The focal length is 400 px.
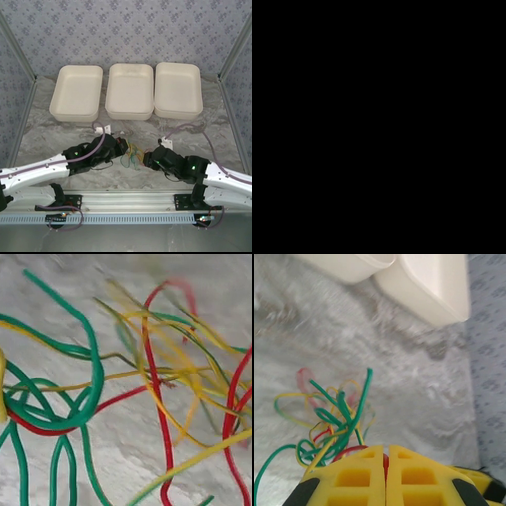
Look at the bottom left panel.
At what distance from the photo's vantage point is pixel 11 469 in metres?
0.313

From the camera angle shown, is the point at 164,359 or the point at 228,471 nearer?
the point at 228,471

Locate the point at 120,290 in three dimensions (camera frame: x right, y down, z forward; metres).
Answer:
(-0.003, -0.061, 0.277)

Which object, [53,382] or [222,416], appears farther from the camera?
[53,382]

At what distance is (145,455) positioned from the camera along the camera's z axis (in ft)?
0.812

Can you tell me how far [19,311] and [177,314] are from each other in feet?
0.476

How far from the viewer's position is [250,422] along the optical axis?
21.2 cm

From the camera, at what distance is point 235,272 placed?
0.755ft

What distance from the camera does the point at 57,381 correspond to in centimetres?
29.9

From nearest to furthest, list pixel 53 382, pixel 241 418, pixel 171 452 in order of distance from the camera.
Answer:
pixel 241 418, pixel 171 452, pixel 53 382

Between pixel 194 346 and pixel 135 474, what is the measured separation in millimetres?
88

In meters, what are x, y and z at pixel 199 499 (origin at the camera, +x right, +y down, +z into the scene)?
(0.042, 0.069, 0.224)

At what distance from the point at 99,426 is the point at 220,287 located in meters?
0.120

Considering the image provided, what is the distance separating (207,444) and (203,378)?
0.127ft

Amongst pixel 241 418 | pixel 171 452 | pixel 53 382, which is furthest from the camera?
pixel 53 382

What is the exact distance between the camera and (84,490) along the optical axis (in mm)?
271

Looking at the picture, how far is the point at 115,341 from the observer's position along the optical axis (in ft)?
0.895

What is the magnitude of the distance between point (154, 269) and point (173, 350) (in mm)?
58

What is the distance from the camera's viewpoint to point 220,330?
0.231 meters

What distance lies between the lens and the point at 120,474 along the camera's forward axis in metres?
0.256

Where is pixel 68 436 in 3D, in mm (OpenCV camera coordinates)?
(-40, 40, 285)

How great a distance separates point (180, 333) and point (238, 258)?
0.056m
